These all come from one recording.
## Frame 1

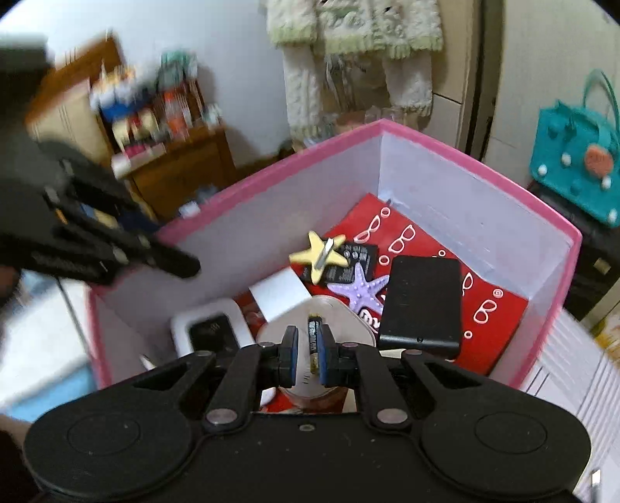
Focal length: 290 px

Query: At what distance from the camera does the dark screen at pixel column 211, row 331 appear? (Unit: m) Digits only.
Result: 0.220
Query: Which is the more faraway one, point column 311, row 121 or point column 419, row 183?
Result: point column 311, row 121
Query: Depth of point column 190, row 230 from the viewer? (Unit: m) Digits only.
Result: 0.195
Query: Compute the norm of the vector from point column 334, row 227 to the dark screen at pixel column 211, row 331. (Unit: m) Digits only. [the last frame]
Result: 0.160
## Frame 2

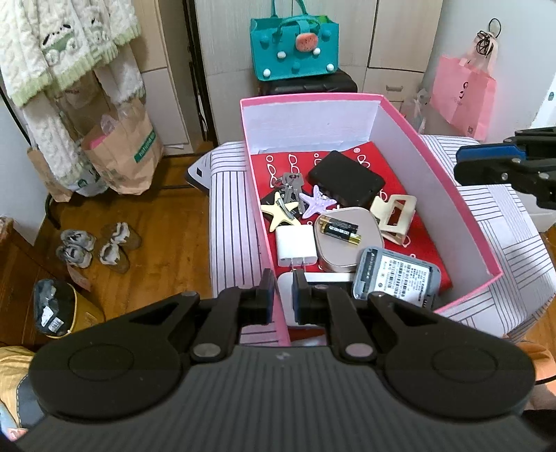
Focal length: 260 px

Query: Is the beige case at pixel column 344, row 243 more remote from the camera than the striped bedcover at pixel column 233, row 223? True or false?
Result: False
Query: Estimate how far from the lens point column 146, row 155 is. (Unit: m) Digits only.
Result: 0.963
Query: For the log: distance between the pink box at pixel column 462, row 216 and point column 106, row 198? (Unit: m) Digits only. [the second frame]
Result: 1.516
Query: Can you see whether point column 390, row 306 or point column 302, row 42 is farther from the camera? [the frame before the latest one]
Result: point column 302, row 42
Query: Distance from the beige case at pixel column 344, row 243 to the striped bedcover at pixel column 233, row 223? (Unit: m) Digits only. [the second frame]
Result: 0.142
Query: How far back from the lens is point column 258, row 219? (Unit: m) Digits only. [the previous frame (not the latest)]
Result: 0.230
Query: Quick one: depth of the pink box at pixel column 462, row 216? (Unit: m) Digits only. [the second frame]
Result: 0.220
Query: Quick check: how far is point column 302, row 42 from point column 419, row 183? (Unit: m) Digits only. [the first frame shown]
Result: 0.689
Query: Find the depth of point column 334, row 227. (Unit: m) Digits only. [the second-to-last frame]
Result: 0.297
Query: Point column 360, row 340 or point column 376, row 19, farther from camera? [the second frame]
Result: point column 376, row 19
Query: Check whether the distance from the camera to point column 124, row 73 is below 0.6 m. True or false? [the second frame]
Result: False
